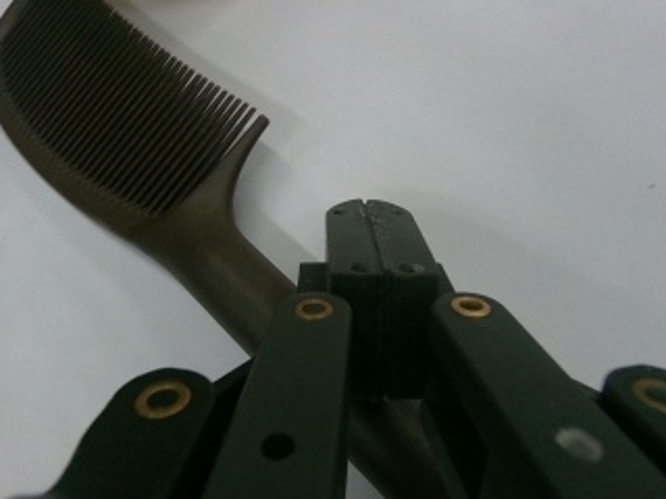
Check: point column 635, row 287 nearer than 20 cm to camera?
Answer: Yep
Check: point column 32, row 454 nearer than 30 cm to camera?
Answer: Yep
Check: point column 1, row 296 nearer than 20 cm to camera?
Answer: Yep
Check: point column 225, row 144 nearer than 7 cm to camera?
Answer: Nope
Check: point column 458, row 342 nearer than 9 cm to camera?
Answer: Yep
